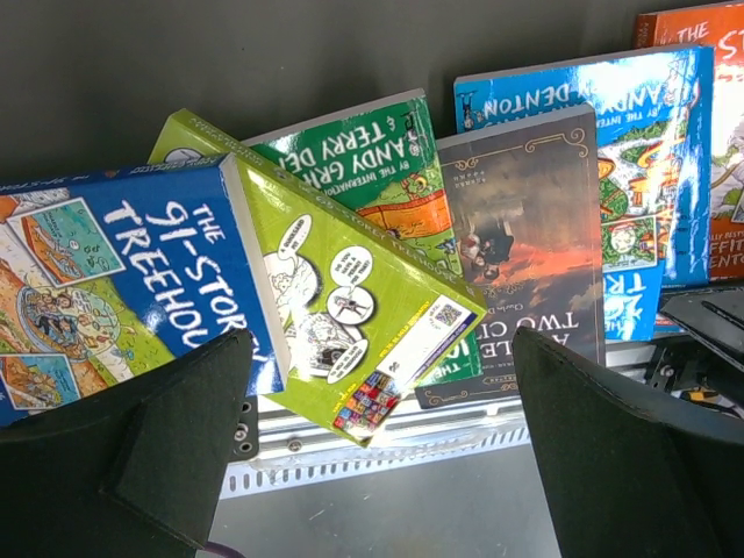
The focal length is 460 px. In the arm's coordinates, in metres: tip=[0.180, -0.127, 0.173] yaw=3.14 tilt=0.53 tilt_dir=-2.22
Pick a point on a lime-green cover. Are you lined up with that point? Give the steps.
Lime-green cover: at (373, 314)
Spot straight below the gripper: (317, 234)
Gap right in the picture ≈ 0.029 m
Gap up in the picture ≈ -0.052 m
Picture right, in the arm's axes = (cos(yaw), sin(yaw)) = (cos(3.14), sin(3.14)) = (-1.000, 0.002)
Picture up, in the arm's axes = (-sin(yaw), cos(yaw)) = (-0.002, -1.000)
Move = gap right · picture right + gap up · picture up = 0.029 · (-1.000, 0.002) + (-0.052) · (-0.002, -1.000) = (-0.029, 0.052) m
New position = tip + move = (0.180, -0.127) + (-0.029, 0.052) = (0.151, -0.075) m
Length of the move = √((-0.029)² + 0.052²) = 0.060 m
Lined up (within 0.02 m)? 0.060 ≥ 0.02, so no
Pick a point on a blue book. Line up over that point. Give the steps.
Blue book: at (649, 95)
Spot straight below the gripper: (317, 234)
Gap right in the picture ≈ 0.200 m
Gap up in the picture ≈ 0.061 m
Picture right, in the arm's axes = (cos(yaw), sin(yaw)) = (cos(3.14), sin(3.14)) = (-1.000, 0.002)
Picture up, in the arm's axes = (-sin(yaw), cos(yaw)) = (-0.002, -1.000)
Move = gap right · picture right + gap up · picture up = 0.200 · (-1.000, 0.002) + 0.061 · (-0.002, -1.000) = (-0.200, -0.061) m
New position = tip + move = (0.180, -0.127) + (-0.200, -0.061) = (-0.020, -0.188) m
Length of the move = √((-0.200)² + (-0.061)²) = 0.209 m
Already lined up (within 0.02 m)? 0.209 ≥ 0.02, so no
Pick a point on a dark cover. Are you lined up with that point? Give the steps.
Dark cover: at (520, 179)
Spot straight below the gripper: (317, 234)
Gap right in the picture ≈ 0.125 m
Gap up in the picture ≈ 0.016 m
Picture right, in the arm's axes = (cos(yaw), sin(yaw)) = (cos(3.14), sin(3.14)) = (-1.000, 0.002)
Picture up, in the arm's axes = (-sin(yaw), cos(yaw)) = (-0.002, -1.000)
Move = gap right · picture right + gap up · picture up = 0.125 · (-1.000, 0.002) + 0.016 · (-0.002, -1.000) = (-0.125, -0.016) m
New position = tip + move = (0.180, -0.127) + (-0.125, -0.016) = (0.055, -0.143) m
Length of the move = √((-0.125)² + (-0.016)²) = 0.126 m
Lined up (within 0.02 m)? 0.126 ≥ 0.02, so no
